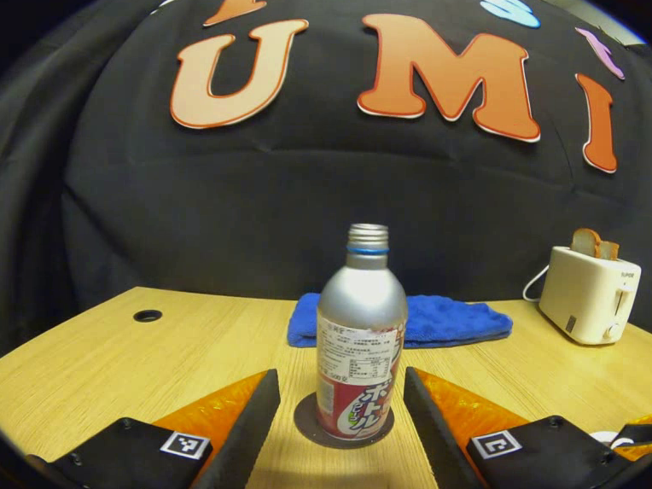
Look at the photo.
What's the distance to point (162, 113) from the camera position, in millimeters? 386 mm.
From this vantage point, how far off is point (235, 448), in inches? 2.7 in.
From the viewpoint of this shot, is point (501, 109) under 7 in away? No.
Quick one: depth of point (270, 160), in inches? 16.1 in.
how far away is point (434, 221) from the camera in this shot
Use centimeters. 42.9 cm.
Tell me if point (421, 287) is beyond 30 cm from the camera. Yes.
